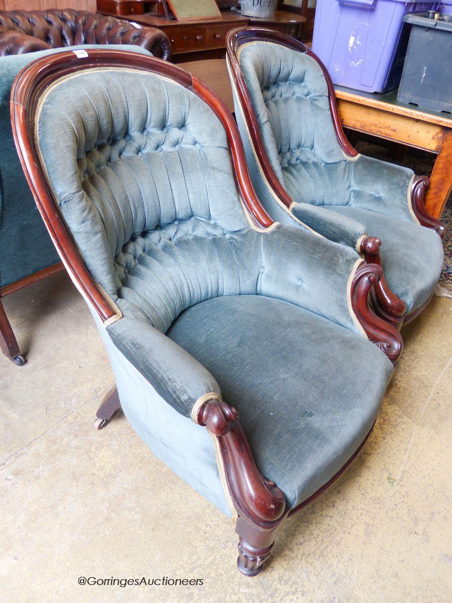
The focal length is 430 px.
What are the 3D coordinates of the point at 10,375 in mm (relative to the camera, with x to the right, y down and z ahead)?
(-750, 257, 1490)

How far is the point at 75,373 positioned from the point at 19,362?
0.20m

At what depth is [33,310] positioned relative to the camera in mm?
1759

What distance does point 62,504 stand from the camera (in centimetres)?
115

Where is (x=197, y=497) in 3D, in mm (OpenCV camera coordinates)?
(-79, 544, 1189)

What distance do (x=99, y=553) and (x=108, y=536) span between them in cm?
5

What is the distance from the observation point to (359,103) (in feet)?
5.92

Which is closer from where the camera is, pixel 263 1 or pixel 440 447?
pixel 440 447

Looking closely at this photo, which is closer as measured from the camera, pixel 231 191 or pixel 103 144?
pixel 103 144

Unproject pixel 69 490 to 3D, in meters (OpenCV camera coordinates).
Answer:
(-0.43, 0.52, 1.18)

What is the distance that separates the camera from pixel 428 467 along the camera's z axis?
1306mm

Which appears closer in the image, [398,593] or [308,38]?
[398,593]

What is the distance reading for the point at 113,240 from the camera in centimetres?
101

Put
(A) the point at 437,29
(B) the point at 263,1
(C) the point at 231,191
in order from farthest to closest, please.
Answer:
(B) the point at 263,1, (A) the point at 437,29, (C) the point at 231,191

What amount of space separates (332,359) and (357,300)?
190mm

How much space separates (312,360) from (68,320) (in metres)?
1.10

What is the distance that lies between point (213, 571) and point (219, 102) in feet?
4.04

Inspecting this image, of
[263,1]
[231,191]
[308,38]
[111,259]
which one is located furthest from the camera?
[308,38]

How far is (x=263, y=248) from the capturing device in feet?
4.16

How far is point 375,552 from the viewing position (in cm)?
110

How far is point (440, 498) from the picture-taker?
1233 millimetres

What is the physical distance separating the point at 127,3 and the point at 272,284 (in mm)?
2807

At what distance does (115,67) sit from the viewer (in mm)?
1042
